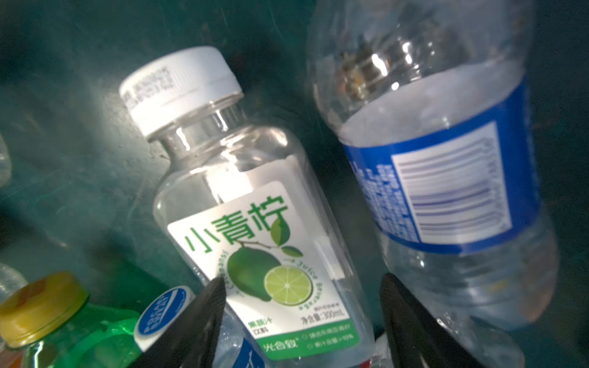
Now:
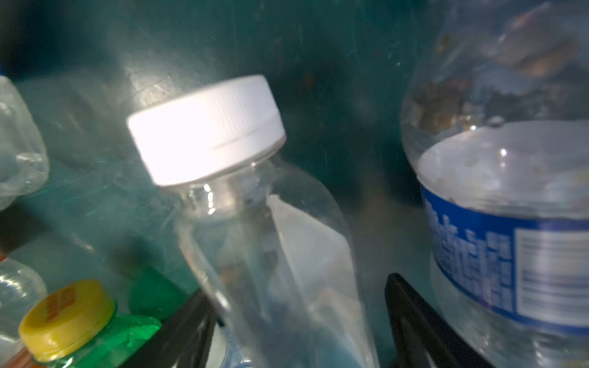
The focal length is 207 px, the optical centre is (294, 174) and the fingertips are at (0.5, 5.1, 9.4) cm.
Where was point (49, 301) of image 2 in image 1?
[21, 291]
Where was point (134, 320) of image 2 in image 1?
[111, 311]
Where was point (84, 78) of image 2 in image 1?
[37, 79]
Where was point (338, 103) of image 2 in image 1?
[270, 78]
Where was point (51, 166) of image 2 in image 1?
[14, 165]
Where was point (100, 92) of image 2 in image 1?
[54, 90]
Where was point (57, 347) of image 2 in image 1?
[26, 332]
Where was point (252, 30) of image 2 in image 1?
[180, 19]
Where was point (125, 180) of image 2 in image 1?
[87, 173]
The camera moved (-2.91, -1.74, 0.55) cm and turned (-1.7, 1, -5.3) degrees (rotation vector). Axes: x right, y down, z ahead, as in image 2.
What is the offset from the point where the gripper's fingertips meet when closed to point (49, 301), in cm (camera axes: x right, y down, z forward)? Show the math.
In image 1: (21, 291)
Lens distortion: small
Without the rotation = (21, 291) rotated by (1.7, -1, 5.3) degrees = (5, 260)
Parallax in x = 5 − 49 = -44 px
Pixels from centre = 5 − 294 = -289 px
Depth = (focal length × move right − pixels from centre × move ahead) ÷ parallax = (207 × (-2.91) − (-289) × 0.55) ÷ (-44) = (-602.37 − (-158.95)) ÷ (-44) = -443.42 ÷ (-44) = 10.1 cm
Right of the camera ≈ -11.9 cm
Down from the camera ≈ 5.8 cm
Offset = (right, down, depth) − fingertips = (-11.9, 5.8, 10.1) − (0.5, 5.1, 9.4) = (-12.4, 0.7, 0.7) cm
Between the fingers? no
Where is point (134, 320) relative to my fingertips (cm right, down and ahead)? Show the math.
In image 1: (111, 311)
Lens distortion: small
Without the rotation = (111, 311) rotated by (1.7, -1, 5.3) degrees = (96, 287)
Parallax in x = 96 − 134 = -38 px
Pixels from centre = 96 − 294 = -198 px
Depth = (focal length × move right − pixels from centre × move ahead) ÷ parallax = (207 × (-2.91) − (-198) × 0.55) ÷ (-38) = (-602.37 − (-108.9)) ÷ (-38) = -493.47 ÷ (-38) = 13.0 cm
Right of the camera ≈ -10.1 cm
Down from the camera ≈ 8.6 cm
Offset = (right, down, depth) − fingertips = (-10.1, 8.6, 13.0) − (0.5, 5.1, 9.4) = (-10.6, 3.5, 3.6) cm
Between the fingers? no
